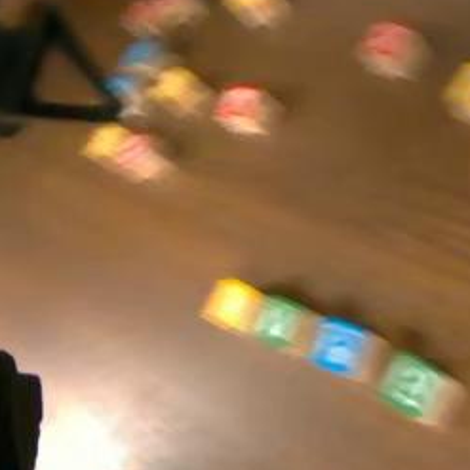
[request] From the camera's spot, on which side of the blue-topped block at 345,352 should I tell someone to look for the green-faced block at 421,392, right or left?
A: right
B: left
[reply] A
[request] Moving the green-faced block at 421,392 only sideways to close the gap with the blue-topped block at 345,352, does it go right or left?
A: right
B: left
[reply] B
